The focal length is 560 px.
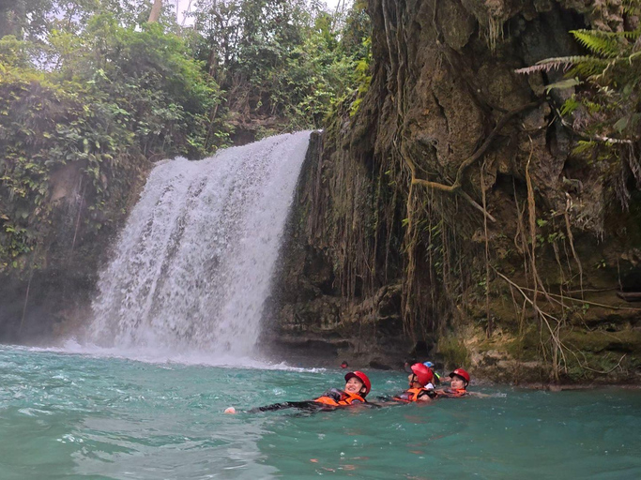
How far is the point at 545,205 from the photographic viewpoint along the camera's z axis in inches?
300

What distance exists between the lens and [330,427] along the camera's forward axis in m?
4.81

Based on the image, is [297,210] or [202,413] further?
[297,210]

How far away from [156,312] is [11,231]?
16.6 feet

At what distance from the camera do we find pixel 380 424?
5.00 metres

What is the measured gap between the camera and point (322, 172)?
12.9 m

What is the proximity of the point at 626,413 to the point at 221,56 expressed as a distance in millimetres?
20754

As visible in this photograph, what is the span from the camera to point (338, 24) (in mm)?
23073

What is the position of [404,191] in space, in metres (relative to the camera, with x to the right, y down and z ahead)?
(1.47, -0.84, 9.77)

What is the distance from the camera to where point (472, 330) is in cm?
850

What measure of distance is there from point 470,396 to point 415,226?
333 centimetres

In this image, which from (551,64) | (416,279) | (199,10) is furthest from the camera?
(199,10)

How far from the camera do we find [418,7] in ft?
24.8

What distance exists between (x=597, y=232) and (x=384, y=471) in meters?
4.80

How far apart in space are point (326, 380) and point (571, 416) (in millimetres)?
4544

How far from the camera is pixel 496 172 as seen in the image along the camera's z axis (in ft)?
26.0

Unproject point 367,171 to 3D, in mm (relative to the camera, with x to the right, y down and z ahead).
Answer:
(926, -1359, 11095)

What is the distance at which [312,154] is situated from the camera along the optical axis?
44.3 feet

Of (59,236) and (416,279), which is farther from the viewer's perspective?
(59,236)

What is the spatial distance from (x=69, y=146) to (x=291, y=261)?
24.9ft

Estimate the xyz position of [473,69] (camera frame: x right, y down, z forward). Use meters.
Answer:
(2.02, -2.25, 7.44)

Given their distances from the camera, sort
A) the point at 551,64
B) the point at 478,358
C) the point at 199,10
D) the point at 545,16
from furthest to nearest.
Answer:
the point at 199,10
the point at 478,358
the point at 545,16
the point at 551,64
